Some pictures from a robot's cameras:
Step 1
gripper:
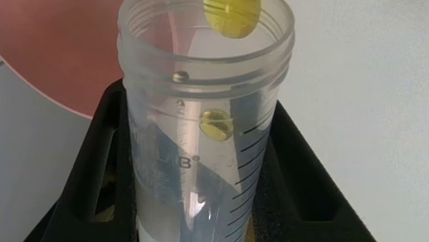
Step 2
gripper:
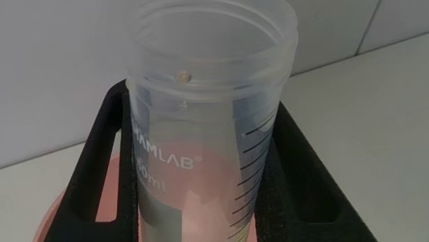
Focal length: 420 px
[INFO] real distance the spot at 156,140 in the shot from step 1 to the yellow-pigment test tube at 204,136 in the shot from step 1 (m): 0.01
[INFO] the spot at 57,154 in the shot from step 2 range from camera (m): 0.33
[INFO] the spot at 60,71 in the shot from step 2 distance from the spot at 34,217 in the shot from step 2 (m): 0.12
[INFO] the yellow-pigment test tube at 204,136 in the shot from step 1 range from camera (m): 0.09
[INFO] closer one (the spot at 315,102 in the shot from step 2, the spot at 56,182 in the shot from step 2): spot at 56,182 in the shot from step 2
